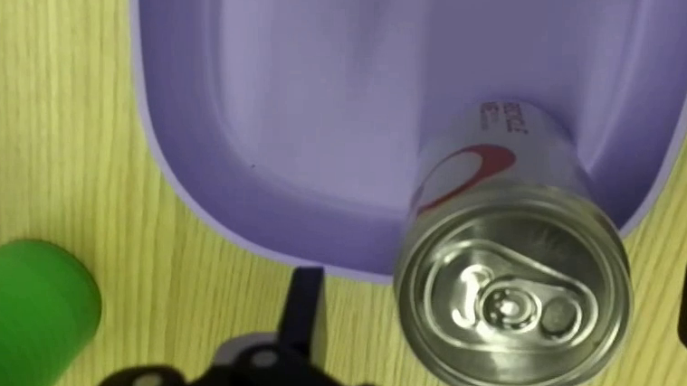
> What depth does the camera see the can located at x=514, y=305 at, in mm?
140 mm
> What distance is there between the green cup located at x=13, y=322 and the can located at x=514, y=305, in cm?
18.8 cm
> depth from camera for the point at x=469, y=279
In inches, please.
5.5 in
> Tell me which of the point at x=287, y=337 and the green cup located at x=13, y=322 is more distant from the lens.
the green cup located at x=13, y=322
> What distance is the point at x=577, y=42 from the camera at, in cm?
23.0 cm
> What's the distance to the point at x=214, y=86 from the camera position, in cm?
25.5 cm
